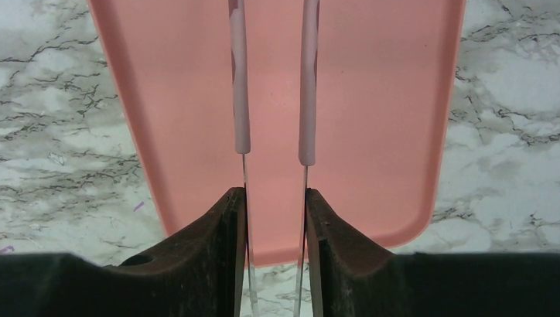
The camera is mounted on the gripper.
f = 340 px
1. distance camera the point at 213,151
a. 24.7 cm b. 13.0 cm
a
2. distance camera the point at 457,115
a. 25.5 cm b. 46.3 cm
a
3. distance camera the point at 380,91
a. 41.1 cm b. 23.6 cm
b
4. distance camera the point at 504,28
a. 22.5 cm b. 13.8 cm c. 8.5 cm
a
5. distance camera the point at 213,315
a. 8.0 cm b. 5.6 cm
a
6. distance camera the point at 453,54
a. 21.8 cm b. 13.7 cm c. 34.7 cm
a
7. i need the depth for the point at 220,78
a. 22.2 cm b. 13.3 cm
a
8. How far do you reckon the point at 220,78 is from the point at 457,115?
a. 8.3 cm b. 3.9 cm c. 1.8 cm d. 18.1 cm
d
